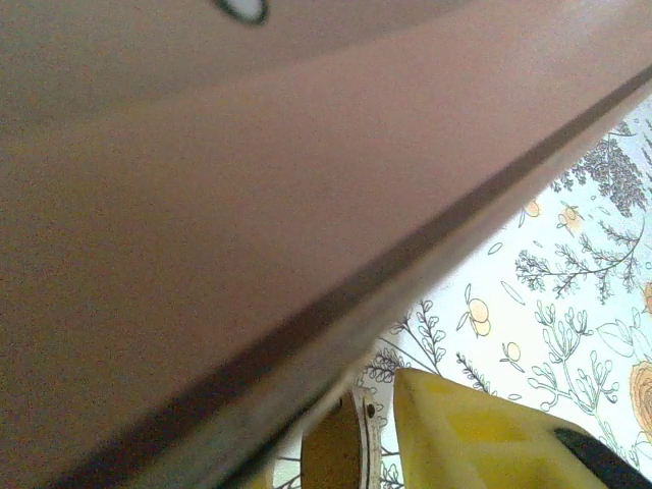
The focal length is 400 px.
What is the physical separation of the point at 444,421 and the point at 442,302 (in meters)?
0.073

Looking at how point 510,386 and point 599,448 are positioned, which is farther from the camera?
point 510,386

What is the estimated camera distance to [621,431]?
15.8cm

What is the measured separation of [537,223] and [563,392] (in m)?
0.072

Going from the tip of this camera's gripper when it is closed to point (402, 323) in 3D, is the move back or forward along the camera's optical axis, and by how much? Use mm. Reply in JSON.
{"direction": "forward", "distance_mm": 32}

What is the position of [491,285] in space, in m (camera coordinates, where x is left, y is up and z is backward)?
(-0.062, -0.015, -0.151)

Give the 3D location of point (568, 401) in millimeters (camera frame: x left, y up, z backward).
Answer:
(-91, -60, -149)

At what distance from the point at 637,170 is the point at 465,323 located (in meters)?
0.196

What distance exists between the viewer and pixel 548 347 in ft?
0.505

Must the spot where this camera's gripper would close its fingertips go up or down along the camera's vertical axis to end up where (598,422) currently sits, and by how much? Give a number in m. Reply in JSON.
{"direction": "down", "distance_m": 0.035}

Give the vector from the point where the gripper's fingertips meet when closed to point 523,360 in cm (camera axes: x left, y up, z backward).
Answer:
(-7.0, -0.8, -5.2)

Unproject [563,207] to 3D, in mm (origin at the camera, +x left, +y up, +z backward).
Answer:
(-115, 19, -193)

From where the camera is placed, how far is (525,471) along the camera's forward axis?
59mm

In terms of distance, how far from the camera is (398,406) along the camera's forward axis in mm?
86

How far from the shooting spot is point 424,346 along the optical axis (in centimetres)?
12.7

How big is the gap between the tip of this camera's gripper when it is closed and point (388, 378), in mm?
29

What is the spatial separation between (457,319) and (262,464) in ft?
0.288

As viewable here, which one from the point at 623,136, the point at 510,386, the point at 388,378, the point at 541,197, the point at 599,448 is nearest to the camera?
the point at 599,448

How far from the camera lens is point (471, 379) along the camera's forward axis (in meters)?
0.131

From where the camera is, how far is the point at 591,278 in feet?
0.602

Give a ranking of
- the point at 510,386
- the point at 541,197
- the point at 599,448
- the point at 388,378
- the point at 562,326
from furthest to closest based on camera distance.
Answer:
the point at 541,197 → the point at 562,326 → the point at 510,386 → the point at 388,378 → the point at 599,448

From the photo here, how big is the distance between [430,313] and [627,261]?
14.1 centimetres

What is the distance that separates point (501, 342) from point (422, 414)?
87 mm

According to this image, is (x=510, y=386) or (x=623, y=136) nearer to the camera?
(x=510, y=386)

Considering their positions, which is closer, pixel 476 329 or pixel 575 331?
pixel 476 329

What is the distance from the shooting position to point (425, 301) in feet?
0.437

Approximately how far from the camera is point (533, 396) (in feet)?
0.466
